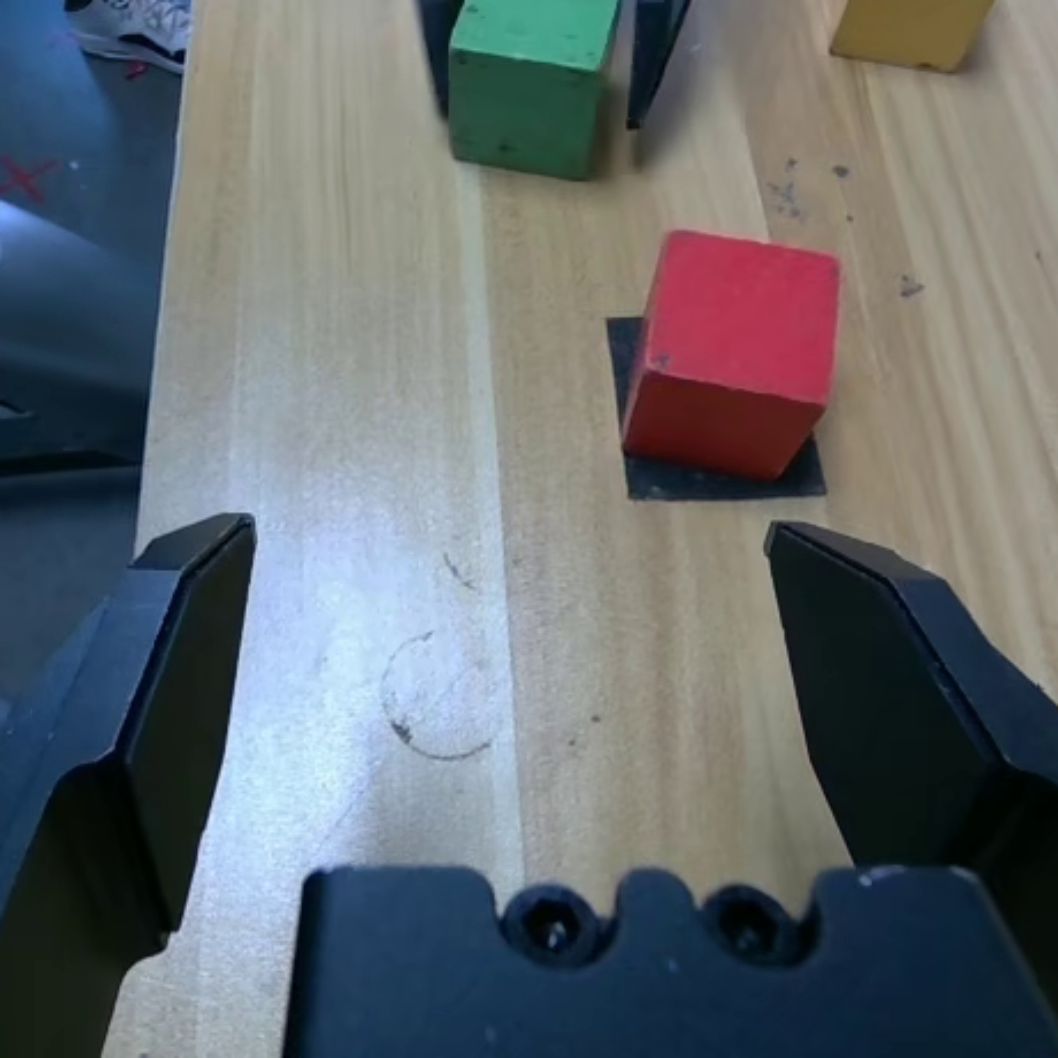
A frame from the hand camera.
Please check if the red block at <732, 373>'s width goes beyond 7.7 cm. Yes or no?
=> no
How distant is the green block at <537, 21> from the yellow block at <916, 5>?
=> 12.2 cm
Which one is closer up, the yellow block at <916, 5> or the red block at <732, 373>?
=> the red block
